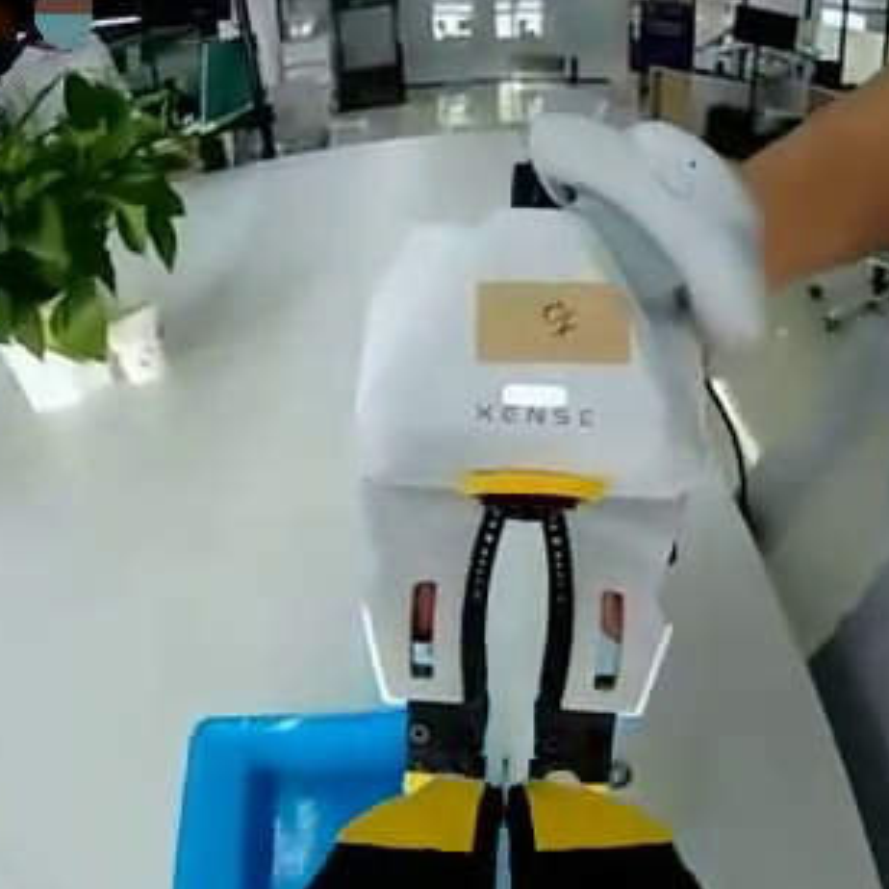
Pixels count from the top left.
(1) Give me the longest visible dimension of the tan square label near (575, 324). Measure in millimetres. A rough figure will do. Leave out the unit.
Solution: 25
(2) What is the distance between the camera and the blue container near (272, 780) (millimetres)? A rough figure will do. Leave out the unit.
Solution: 267
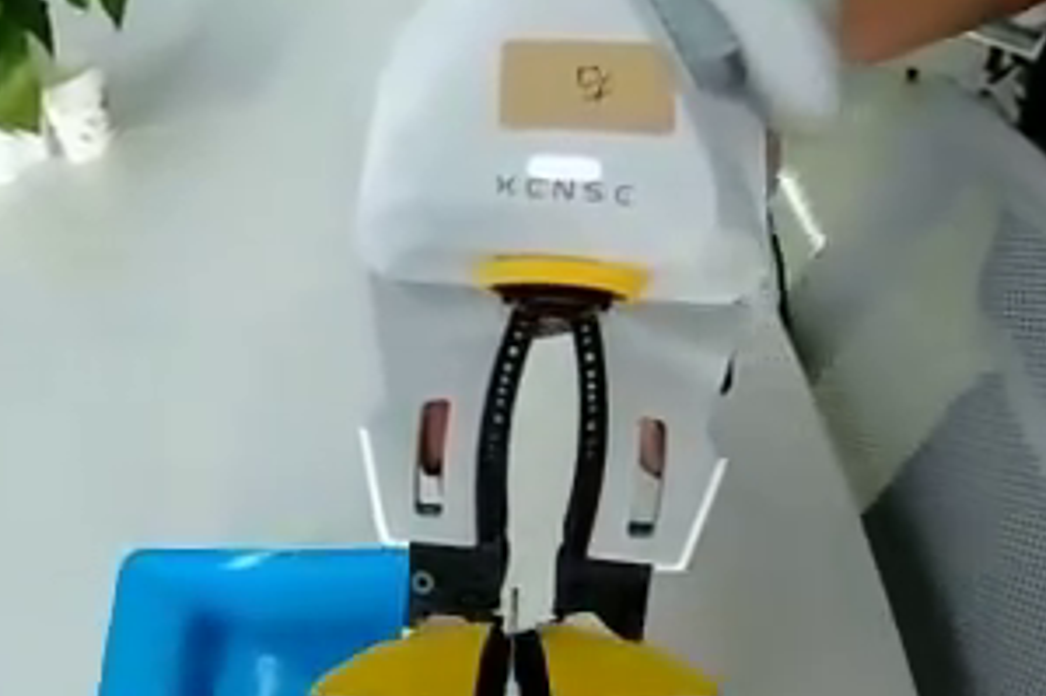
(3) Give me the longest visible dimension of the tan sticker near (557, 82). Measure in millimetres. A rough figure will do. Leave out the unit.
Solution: 25
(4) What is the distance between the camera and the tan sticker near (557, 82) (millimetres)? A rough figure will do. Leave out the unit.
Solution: 104
